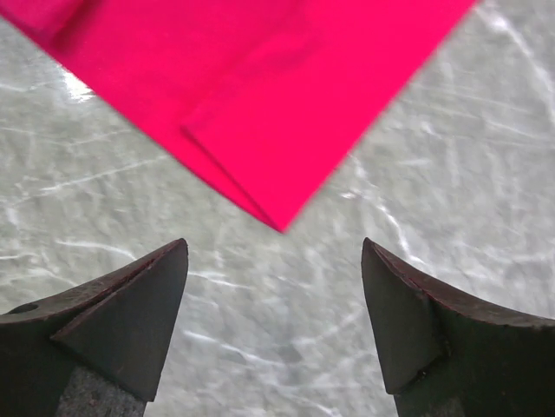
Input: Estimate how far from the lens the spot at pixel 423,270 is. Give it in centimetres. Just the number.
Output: 28.3
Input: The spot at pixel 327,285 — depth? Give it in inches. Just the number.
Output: 10.4
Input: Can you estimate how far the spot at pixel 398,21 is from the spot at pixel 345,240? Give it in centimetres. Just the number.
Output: 16.5
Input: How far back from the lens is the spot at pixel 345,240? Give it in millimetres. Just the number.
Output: 264
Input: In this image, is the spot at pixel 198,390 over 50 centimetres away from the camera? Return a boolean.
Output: false
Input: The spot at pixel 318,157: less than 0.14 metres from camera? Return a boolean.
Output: false
